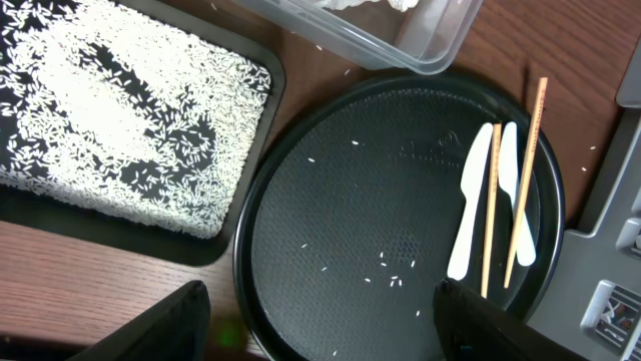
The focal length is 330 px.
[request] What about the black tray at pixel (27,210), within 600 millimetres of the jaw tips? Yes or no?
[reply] Yes
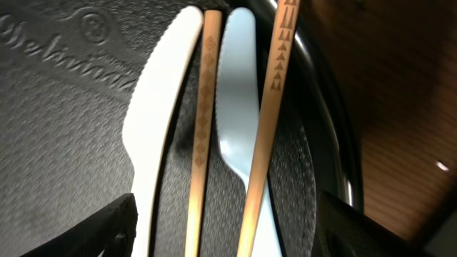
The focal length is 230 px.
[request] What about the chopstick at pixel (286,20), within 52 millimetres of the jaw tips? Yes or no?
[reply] No
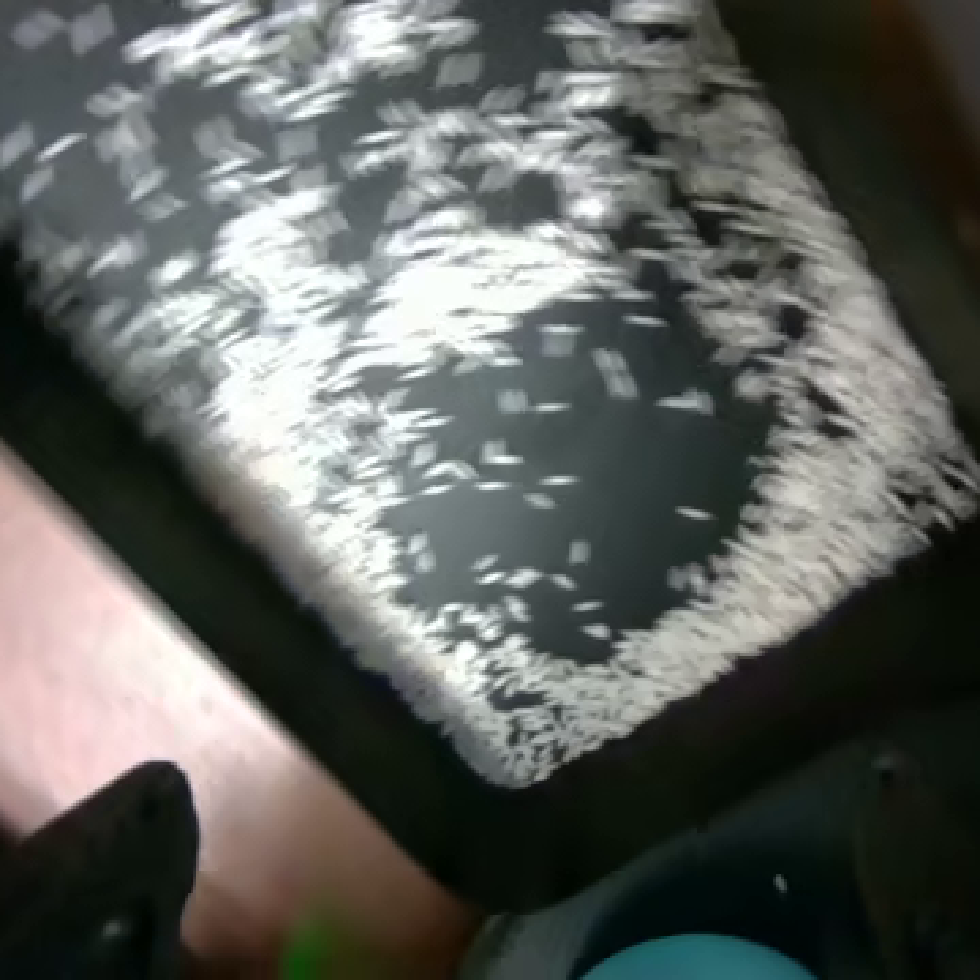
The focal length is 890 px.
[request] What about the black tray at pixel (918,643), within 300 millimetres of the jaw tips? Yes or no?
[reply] Yes
